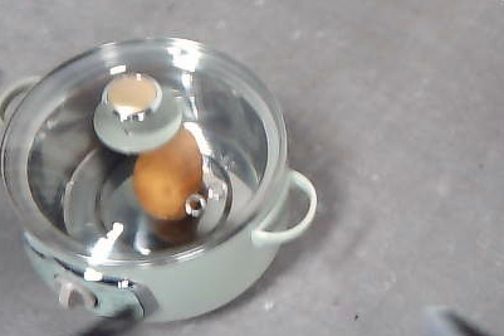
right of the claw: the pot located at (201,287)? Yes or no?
No

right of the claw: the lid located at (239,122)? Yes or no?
No

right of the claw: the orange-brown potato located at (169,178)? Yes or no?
No

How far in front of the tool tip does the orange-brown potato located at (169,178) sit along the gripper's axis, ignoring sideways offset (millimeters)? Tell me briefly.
362 millimetres from the fingertips.

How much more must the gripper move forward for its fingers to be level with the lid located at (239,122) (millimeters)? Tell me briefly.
Roughly 419 millimetres ahead of the tips.

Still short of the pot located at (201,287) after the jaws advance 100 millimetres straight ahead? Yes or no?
Yes

